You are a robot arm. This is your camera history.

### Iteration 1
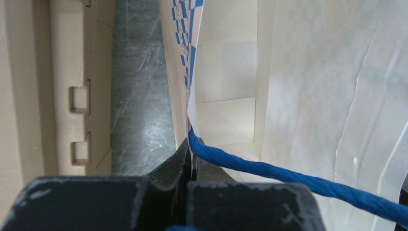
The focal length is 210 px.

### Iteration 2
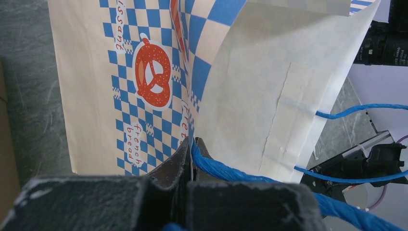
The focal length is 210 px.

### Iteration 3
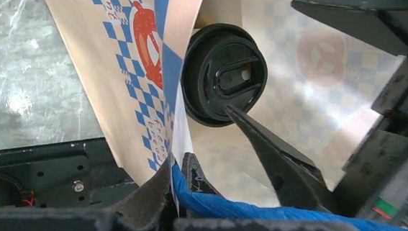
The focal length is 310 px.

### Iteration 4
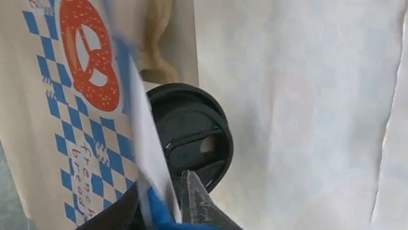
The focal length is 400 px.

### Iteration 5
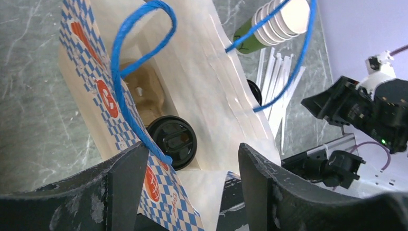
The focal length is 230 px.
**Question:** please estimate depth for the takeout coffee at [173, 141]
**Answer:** 35.3 cm

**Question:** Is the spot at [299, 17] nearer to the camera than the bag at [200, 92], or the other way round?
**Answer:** The bag at [200, 92]

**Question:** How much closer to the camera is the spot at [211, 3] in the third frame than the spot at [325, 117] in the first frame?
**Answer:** 4.6 cm

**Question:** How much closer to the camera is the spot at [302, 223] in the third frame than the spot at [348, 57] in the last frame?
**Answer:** 76.1 cm

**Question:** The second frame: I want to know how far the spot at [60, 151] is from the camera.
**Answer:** 36.0 cm

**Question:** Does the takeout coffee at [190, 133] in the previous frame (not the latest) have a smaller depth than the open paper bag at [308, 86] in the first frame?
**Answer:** Yes

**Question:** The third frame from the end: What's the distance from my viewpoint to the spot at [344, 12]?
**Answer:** 17.3 cm

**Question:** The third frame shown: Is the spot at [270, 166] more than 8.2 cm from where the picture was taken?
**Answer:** Yes

